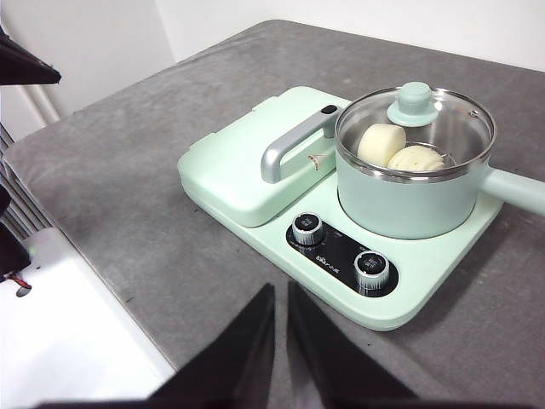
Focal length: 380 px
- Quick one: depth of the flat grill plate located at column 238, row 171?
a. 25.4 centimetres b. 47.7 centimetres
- b
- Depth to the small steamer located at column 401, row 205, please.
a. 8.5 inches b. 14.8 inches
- b
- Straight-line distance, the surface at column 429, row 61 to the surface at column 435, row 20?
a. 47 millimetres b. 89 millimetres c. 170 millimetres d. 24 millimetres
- b
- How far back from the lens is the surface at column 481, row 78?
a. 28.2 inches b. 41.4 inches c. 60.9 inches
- a
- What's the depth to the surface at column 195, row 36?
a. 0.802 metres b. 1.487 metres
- b
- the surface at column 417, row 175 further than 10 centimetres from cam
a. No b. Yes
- b
